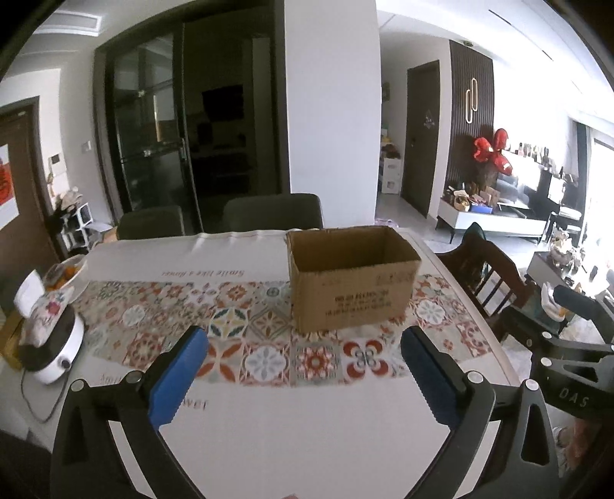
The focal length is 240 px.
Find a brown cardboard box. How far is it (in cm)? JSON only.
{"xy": [352, 276], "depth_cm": 37.5}
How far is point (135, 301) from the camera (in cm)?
51.7
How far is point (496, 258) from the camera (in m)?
0.57
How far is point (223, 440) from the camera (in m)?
0.26
